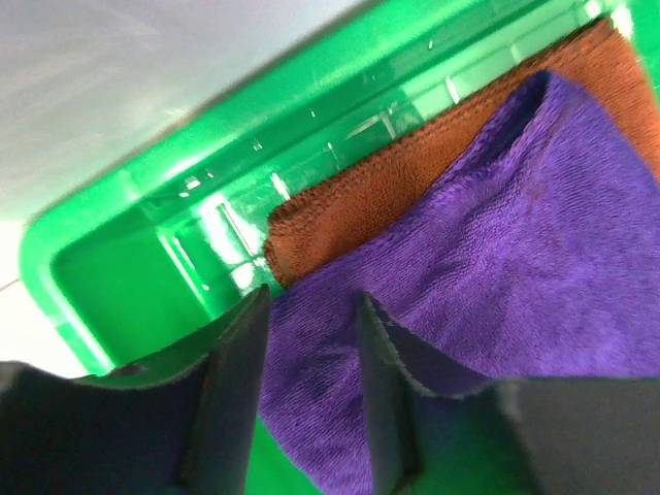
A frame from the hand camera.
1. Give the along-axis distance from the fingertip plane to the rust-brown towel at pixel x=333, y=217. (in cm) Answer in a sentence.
Measured along the approach axis, the fingertips are short of the rust-brown towel at pixel x=333, y=217 by 2.8 centimeters.
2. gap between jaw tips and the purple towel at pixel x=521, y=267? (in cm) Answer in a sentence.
The distance separating the purple towel at pixel x=521, y=267 from the fingertips is 7.7 centimeters.
